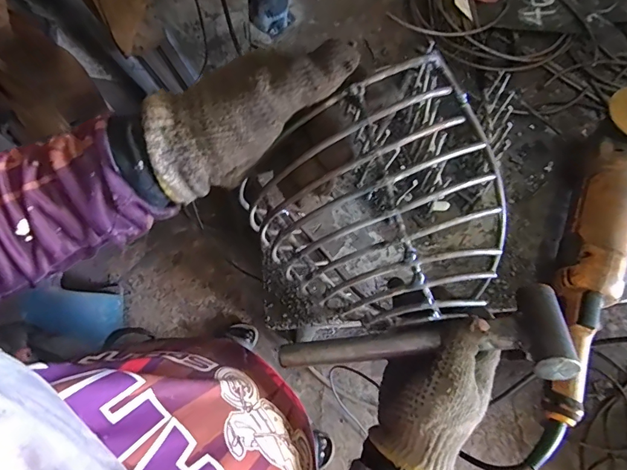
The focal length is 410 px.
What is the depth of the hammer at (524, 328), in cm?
35.1
